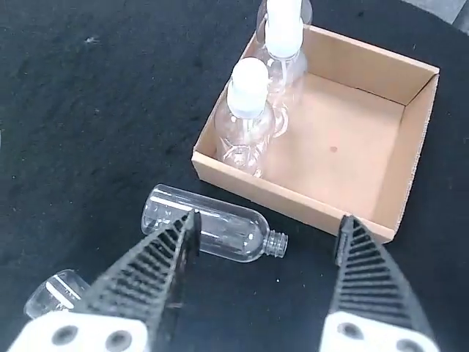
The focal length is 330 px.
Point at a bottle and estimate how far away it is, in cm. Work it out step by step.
Position in the image: (213, 231)
Edge pixels: (144, 206), (286, 247)
Size in pixels = √((286 - 144)² + (247 - 206)²) = 148 px
True size ≈ 11.4 cm
Depth = focal length × true size / size in pixels = 330 × 11.4 / 148 = 25.4 cm
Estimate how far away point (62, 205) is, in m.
0.293
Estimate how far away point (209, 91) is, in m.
0.324
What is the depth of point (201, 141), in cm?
25.9
